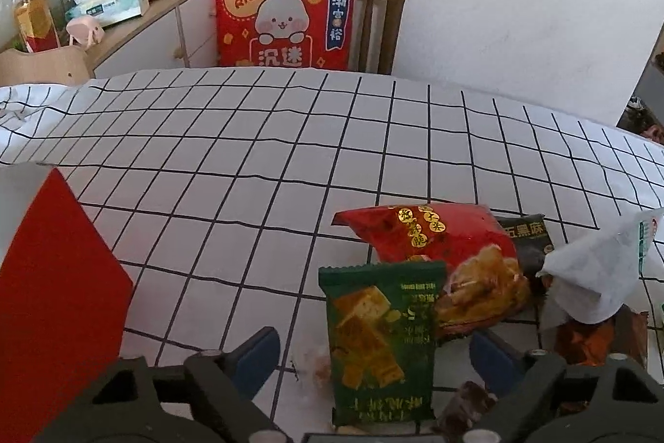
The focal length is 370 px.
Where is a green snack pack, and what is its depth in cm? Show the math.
Position in the image: (382, 340)
Edge pixels: (329, 346), (435, 342)
Size in pixels = √((435 − 329)² + (346 − 342)²) = 106 px
Real size ≈ 4.6 cm
Distance = focal length × real size ÷ size in pixels = 370 × 4.6 ÷ 106 = 16.1 cm
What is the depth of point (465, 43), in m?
0.884
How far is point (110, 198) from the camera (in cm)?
24.6
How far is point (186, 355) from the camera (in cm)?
18.3
